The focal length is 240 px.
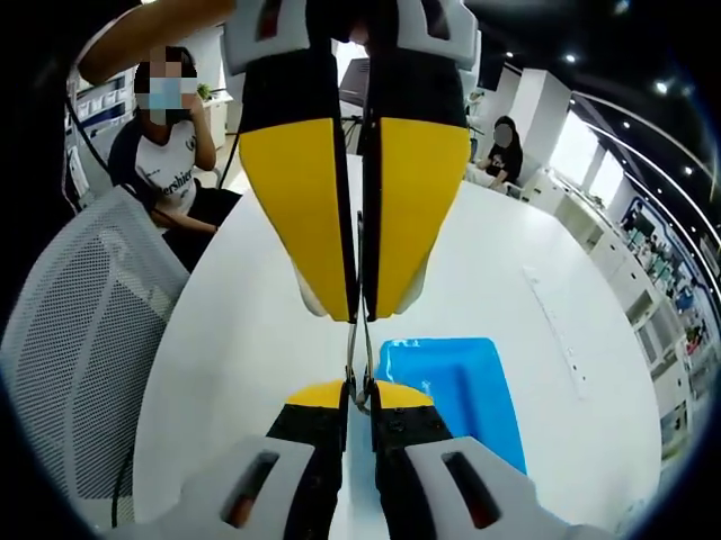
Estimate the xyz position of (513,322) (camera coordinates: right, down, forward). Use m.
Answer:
(0.230, 0.073, 0.310)

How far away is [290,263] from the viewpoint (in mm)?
307

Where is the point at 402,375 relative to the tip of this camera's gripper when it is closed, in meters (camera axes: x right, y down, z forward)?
(0.036, 0.040, 0.099)

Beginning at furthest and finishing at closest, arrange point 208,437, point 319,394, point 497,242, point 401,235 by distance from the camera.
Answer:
point 497,242
point 208,437
point 319,394
point 401,235

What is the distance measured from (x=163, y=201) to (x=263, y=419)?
0.740 m

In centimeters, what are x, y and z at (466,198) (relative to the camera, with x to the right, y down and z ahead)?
(29.7, -21.8, 61.4)

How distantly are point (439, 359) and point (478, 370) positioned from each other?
46 mm

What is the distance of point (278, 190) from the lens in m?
0.045

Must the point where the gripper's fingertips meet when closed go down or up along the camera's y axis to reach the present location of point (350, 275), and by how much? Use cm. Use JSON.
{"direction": "up", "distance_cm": 6.2}

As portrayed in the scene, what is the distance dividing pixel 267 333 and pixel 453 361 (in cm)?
20.1

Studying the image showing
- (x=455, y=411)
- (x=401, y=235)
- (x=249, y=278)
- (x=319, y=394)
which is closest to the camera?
(x=401, y=235)

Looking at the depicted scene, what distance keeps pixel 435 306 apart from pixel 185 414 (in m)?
0.316

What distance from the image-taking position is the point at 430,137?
0.043m

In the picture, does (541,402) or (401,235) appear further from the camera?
(541,402)

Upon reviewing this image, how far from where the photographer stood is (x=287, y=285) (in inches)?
11.09

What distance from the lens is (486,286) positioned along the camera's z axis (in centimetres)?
35.5

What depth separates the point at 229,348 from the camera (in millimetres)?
207

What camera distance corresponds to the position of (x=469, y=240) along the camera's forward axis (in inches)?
17.49

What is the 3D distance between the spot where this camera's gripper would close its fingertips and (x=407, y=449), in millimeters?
72

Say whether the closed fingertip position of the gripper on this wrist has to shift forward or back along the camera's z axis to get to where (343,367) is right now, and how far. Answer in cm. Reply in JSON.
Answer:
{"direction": "forward", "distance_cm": 9.8}

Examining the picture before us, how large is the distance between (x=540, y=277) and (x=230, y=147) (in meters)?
3.654

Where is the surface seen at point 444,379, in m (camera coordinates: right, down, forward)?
(0.087, 0.112, 0.227)

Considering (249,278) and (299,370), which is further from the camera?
(249,278)

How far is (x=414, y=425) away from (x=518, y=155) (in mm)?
2420

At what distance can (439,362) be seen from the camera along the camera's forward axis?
23.0cm

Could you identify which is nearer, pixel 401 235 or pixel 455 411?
pixel 401 235

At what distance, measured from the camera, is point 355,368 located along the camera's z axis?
224mm
